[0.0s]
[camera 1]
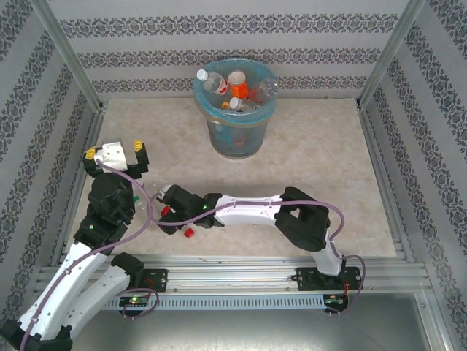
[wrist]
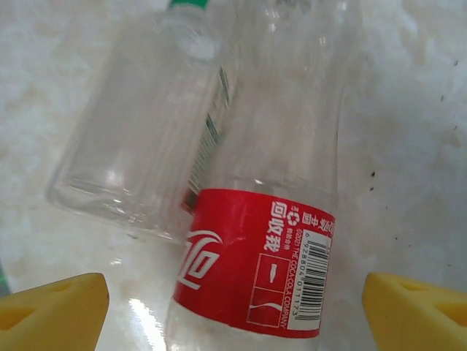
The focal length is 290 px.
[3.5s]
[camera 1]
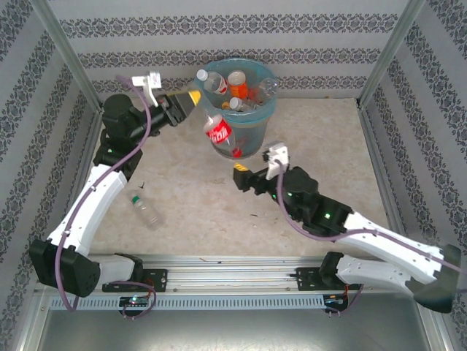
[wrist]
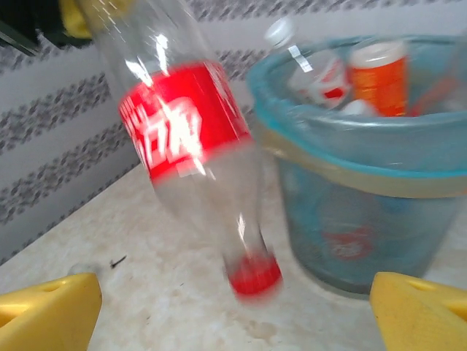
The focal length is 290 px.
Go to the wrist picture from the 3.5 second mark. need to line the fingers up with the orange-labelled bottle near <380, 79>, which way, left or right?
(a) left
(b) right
b

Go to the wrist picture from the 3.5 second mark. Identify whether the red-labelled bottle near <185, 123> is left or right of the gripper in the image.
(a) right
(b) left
b

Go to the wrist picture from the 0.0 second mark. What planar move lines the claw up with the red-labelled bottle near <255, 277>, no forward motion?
0.7 cm to the right / 0.2 cm up

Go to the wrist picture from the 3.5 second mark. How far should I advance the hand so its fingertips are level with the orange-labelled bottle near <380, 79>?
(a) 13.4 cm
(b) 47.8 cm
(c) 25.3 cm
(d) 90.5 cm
c

